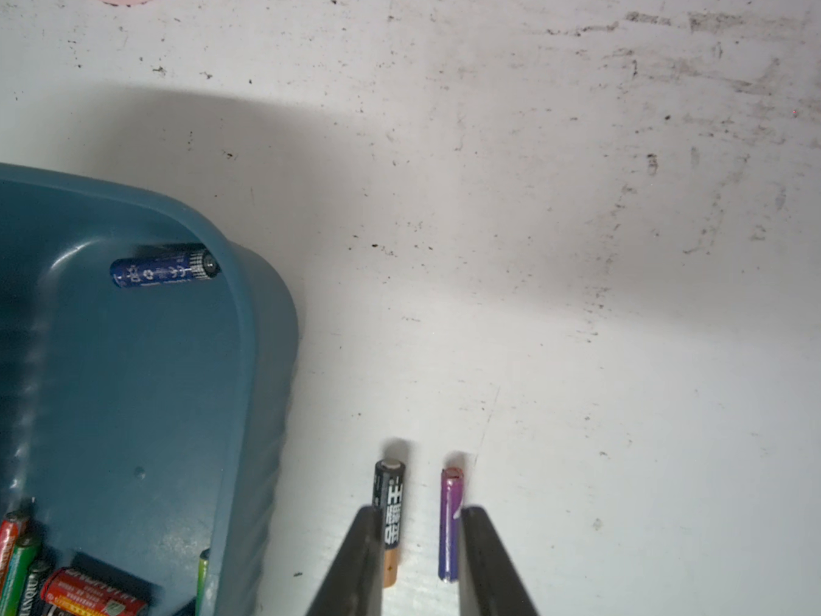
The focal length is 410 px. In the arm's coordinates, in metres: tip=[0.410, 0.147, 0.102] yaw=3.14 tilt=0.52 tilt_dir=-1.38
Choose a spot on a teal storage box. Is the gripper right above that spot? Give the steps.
Teal storage box: pixel (110, 388)
Going straight down, the gripper lands at: (436, 423)
Gap right in the image ≈ -0.164 m
Gap up in the image ≈ 0.012 m
Image right, in the arm's axes = (cos(yaw), sin(yaw)) = (cos(3.14), sin(3.14)) = (-1.000, 0.002)
Image up, in the arm's axes = (-sin(yaw), cos(yaw)) = (-0.002, -1.000)
Move = gap right × image right + gap up × image up = -0.164 × (-1.000, 0.002) + 0.012 × (-0.002, -1.000) = (0.164, -0.012) m
New position = tip + move = (0.410, 0.147) + (0.164, -0.012) = (0.574, 0.135) m
Length of the move = √(0.164² + (-0.012)²) = 0.164 m
Lined up (within 0.02 m)? 0.164 ≥ 0.02, so no
